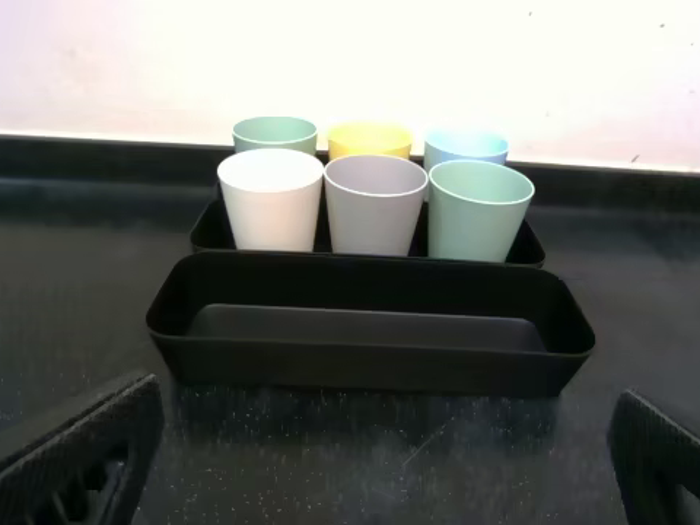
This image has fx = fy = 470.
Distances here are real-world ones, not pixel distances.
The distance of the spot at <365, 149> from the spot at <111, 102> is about 26.3cm.
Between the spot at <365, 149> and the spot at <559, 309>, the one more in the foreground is the spot at <559, 309>.
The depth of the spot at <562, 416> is 27.0cm.
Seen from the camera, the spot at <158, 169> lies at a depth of 49.5cm.
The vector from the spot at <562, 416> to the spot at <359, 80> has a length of 33.6cm.
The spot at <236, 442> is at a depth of 24.7cm.
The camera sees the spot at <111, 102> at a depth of 46.1cm.
